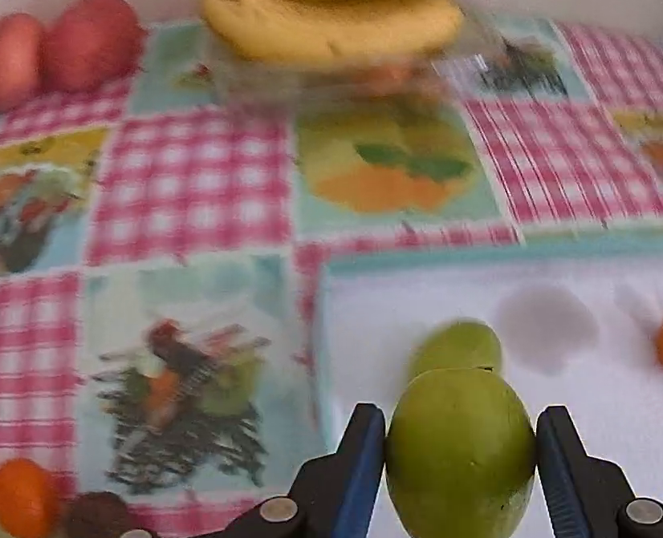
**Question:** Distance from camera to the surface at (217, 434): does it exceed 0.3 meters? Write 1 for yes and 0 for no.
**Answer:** 0

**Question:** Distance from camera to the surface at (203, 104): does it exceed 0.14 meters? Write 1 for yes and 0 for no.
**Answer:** 1

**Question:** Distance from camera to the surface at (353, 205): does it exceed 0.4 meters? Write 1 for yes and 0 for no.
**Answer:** 0

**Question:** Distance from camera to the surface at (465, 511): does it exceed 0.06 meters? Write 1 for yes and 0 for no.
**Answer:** 1

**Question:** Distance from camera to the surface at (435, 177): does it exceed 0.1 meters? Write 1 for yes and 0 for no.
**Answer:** 1

